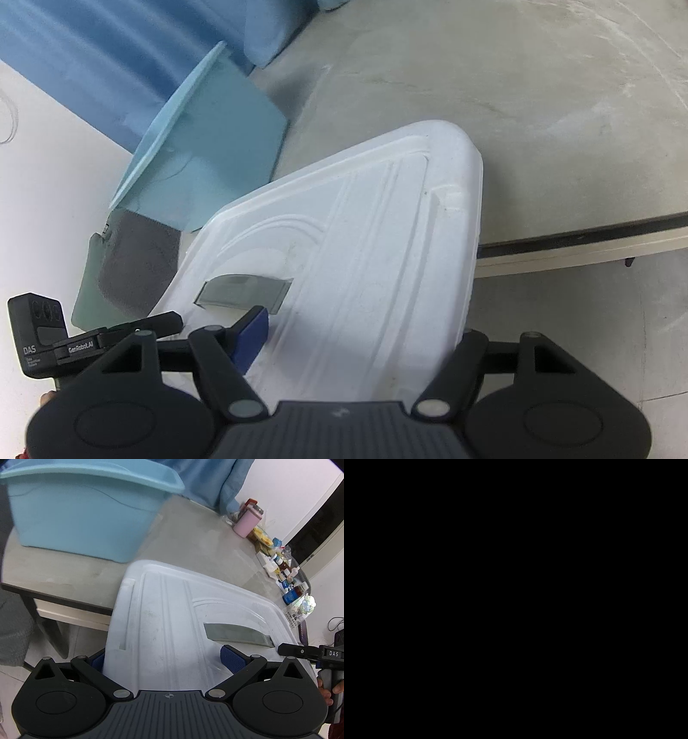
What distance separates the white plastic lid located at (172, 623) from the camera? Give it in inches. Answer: 5.8in
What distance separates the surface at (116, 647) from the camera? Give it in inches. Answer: 4.3in
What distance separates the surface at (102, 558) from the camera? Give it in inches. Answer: 10.3in
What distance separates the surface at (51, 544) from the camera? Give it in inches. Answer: 8.4in
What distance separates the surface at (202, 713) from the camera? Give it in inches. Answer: 1.9in
